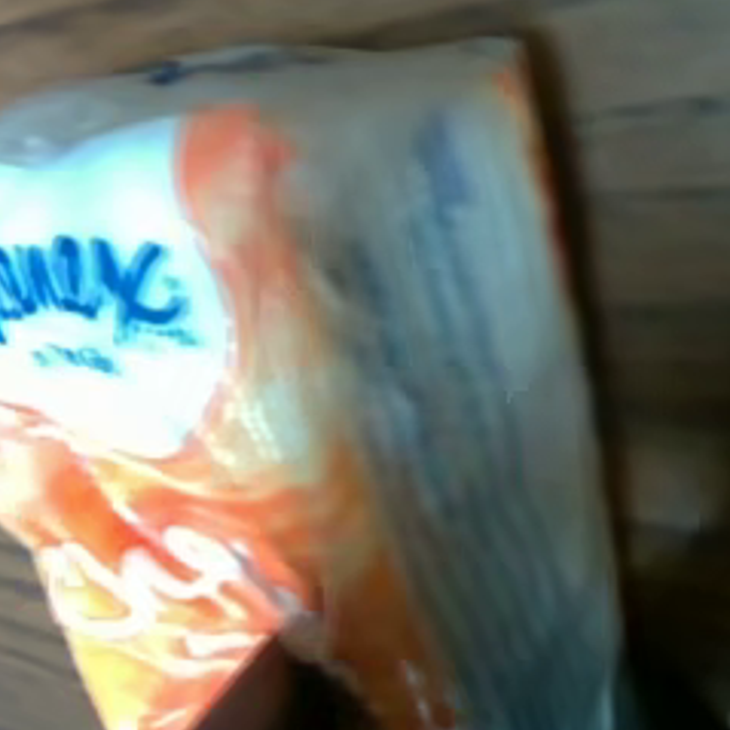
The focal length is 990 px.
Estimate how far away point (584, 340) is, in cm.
8.5
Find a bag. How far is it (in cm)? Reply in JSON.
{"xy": [203, 273], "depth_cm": 6.1}
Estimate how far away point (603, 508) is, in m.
0.09
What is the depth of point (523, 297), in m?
0.08
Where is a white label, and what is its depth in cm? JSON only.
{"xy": [47, 273], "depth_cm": 6.6}
